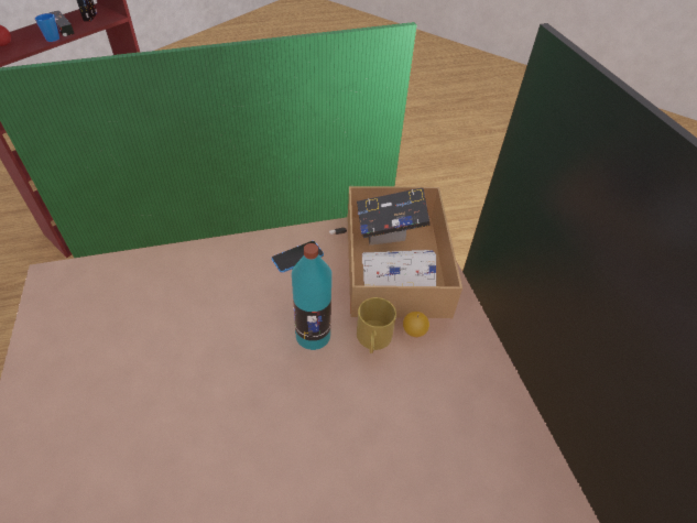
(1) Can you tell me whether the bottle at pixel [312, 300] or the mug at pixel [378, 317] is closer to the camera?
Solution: the bottle
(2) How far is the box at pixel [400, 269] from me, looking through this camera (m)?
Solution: 1.24 m
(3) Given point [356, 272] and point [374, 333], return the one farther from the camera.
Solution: point [356, 272]
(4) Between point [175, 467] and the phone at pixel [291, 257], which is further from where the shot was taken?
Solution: the phone at pixel [291, 257]
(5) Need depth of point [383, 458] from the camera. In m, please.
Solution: 1.04 m
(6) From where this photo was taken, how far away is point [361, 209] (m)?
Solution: 1.37 m
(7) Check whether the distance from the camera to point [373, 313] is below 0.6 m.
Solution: no
